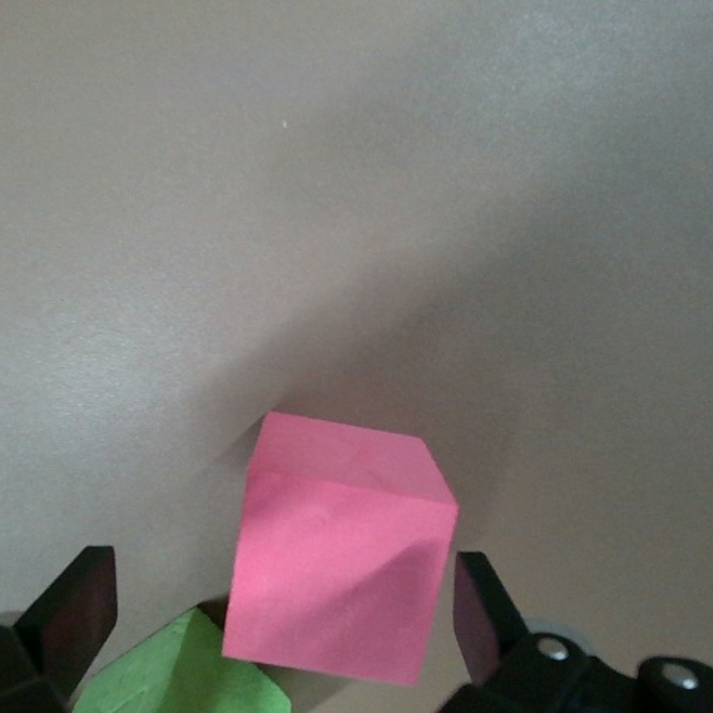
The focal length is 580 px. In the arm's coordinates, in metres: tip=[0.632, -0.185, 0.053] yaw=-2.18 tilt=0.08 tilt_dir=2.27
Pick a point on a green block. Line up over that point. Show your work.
Green block: pixel (176, 676)
Spot straight below the gripper: (286, 578)
Gap right in the picture ~ -0.043 m
Gap up in the picture ~ -0.051 m
Picture right, in the arm's axes = (cos(yaw), sin(yaw)) = (cos(-2.18), sin(-2.18)) = (-0.572, -0.820)
Picture up, in the arm's axes = (-sin(yaw), cos(yaw)) = (0.820, -0.572)
Move = gap right * picture right + gap up * picture up = -0.043 * (-0.572, -0.820) + (-0.051) * (0.820, -0.572) = (-0.017, 0.064) m
Goal = tip + move = (0.632, -0.185) + (-0.017, 0.064) = (0.615, -0.121) m
Distance to move = sqrt((-0.017)**2 + 0.064**2) = 0.066 m
Already lined up (within 0.02 m)? 0.066 >= 0.02, so no
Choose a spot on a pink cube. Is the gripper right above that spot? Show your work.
Pink cube: pixel (339, 554)
Spot straight below the gripper: (286, 578)
Gap right in the picture ~ 0.015 m
Gap up in the picture ~ 0.007 m
Picture right, in the arm's axes = (cos(yaw), sin(yaw)) = (cos(-2.18), sin(-2.18)) = (-0.572, -0.820)
Picture up, in the arm's axes = (-sin(yaw), cos(yaw)) = (0.820, -0.572)
Move = gap right * picture right + gap up * picture up = 0.015 * (-0.572, -0.820) + 0.007 * (0.820, -0.572) = (-0.003, -0.016) m
Goal = tip + move = (0.632, -0.185) + (-0.003, -0.016) = (0.629, -0.201) m
Distance to move = sqrt((-0.003)**2 + (-0.016)**2) = 0.016 m
Lined up (within 0.02 m)? 0.016 < 0.02, so yes
